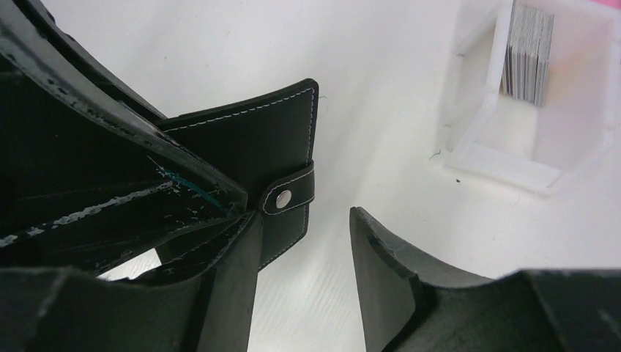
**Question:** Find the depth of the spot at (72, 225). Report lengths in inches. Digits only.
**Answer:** 3.6

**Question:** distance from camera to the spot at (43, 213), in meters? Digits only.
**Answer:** 0.085

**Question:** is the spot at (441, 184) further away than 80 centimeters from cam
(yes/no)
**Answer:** No

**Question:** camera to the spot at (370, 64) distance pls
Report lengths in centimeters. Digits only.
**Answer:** 35.0

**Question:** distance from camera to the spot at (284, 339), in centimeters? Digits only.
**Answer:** 29.2

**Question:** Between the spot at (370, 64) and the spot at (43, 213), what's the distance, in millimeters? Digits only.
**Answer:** 329

